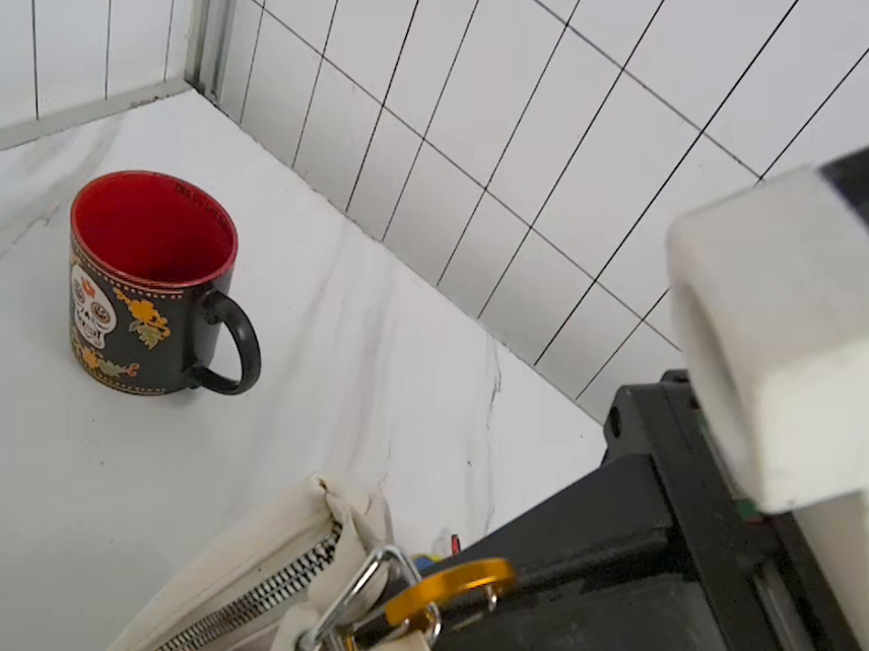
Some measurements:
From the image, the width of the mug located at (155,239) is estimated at 9.6cm.
